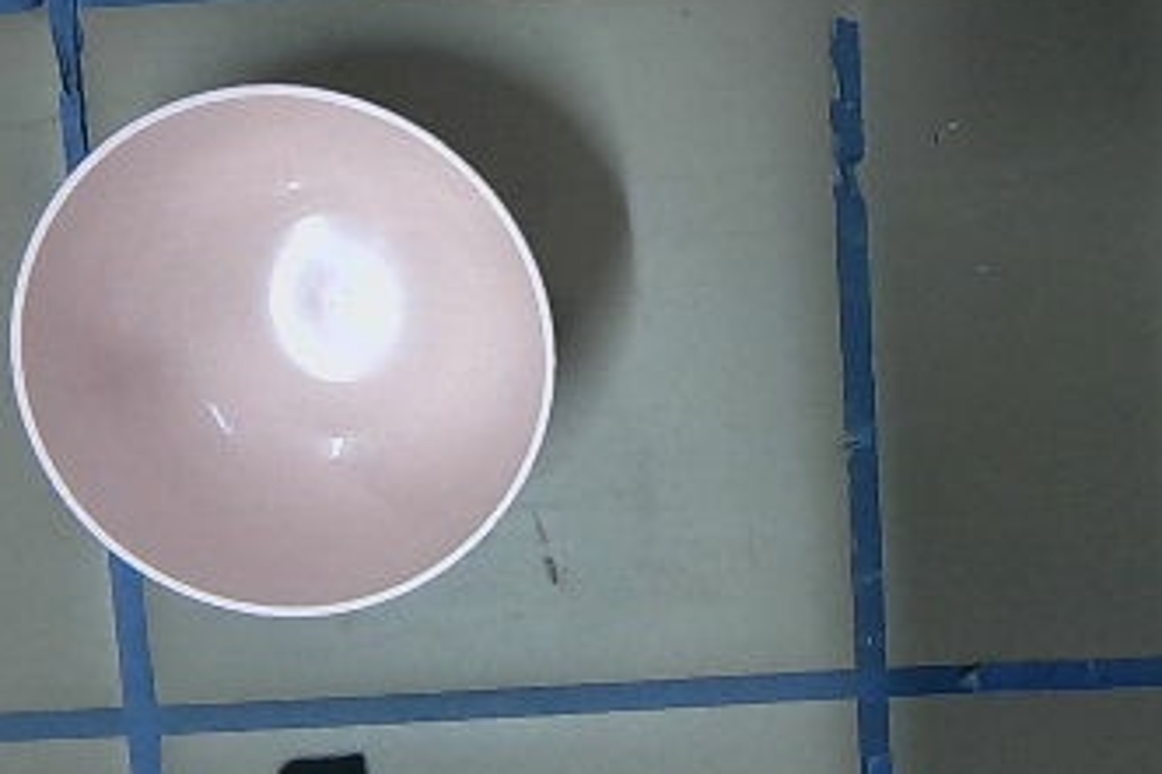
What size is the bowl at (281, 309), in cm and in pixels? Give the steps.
Real size ≈ 15.2 cm
Edge pixels: (37, 227), (525, 472)
Size in the image = √((525 − 37)² + (472 − 227)²) = 546 px
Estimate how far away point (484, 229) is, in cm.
48.6
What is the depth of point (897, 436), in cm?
51.3
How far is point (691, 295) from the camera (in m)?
0.51
